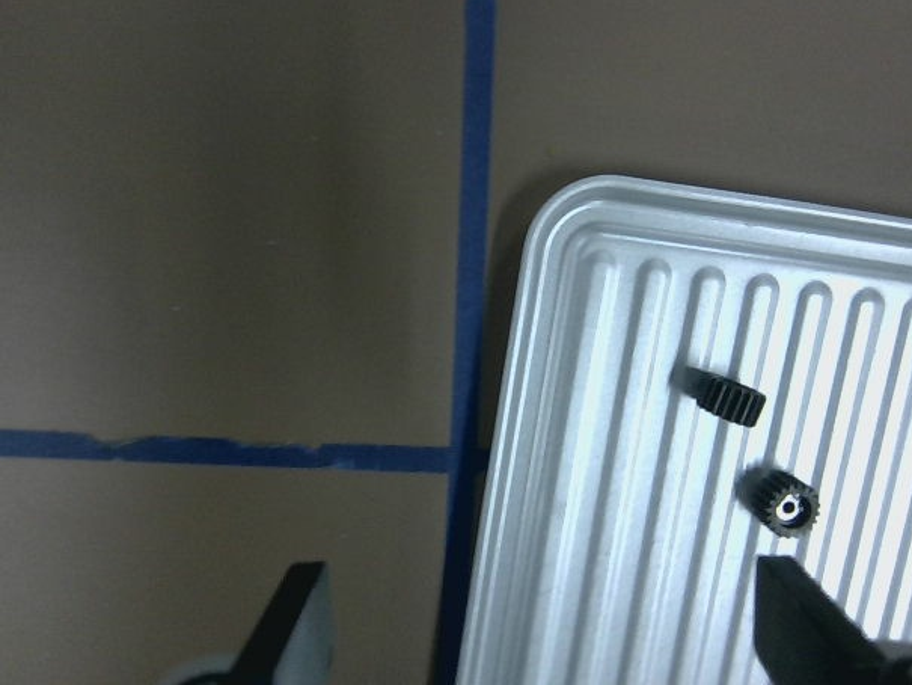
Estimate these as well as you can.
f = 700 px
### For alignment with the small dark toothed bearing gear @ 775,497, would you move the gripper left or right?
Should be right.

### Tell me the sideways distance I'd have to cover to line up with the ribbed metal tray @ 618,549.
0.035 m right, roughly.

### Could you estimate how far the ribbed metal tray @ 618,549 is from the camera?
About 0.247 m from the camera.

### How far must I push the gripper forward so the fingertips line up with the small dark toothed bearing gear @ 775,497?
About 0.082 m, forward only.

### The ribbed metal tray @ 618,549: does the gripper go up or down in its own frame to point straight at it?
It's down in the gripper's frame.

